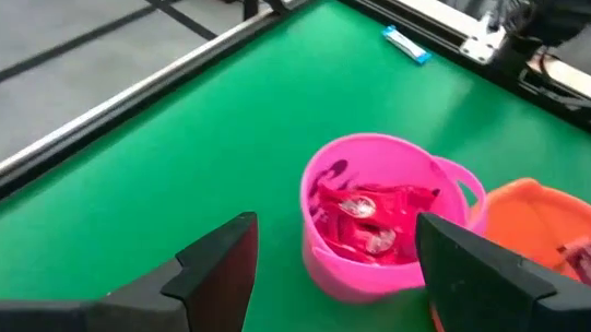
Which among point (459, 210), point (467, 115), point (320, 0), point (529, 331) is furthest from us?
point (320, 0)

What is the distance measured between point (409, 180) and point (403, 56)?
1.143 feet

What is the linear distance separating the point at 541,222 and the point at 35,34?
222.0 centimetres

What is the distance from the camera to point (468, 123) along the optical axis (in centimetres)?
53.4

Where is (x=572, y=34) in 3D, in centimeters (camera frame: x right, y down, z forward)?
(41.1, -19.5, 50.4)

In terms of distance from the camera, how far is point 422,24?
67.1cm

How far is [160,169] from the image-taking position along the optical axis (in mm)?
420

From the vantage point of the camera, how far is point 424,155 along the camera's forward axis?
1.087ft

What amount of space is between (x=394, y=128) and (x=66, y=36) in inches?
75.56

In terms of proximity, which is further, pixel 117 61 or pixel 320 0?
pixel 117 61

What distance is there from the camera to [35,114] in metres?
1.500

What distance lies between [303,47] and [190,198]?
327 millimetres

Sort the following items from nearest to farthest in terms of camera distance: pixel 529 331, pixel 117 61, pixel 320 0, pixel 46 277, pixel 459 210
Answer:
pixel 529 331
pixel 459 210
pixel 46 277
pixel 320 0
pixel 117 61

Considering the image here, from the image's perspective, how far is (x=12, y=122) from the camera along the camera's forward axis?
1.463m

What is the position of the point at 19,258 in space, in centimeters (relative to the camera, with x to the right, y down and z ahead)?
(-26.4, 8.8, 34.5)

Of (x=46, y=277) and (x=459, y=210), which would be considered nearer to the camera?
(x=459, y=210)

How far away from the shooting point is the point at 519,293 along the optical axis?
0.060 metres

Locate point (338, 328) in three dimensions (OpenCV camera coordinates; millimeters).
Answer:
(42, 158, 341)

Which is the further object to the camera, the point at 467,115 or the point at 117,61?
the point at 117,61

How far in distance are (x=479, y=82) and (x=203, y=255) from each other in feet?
2.108

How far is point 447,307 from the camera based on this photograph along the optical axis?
8.6 cm

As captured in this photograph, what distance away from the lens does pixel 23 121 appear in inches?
57.87

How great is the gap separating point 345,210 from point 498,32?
558 mm
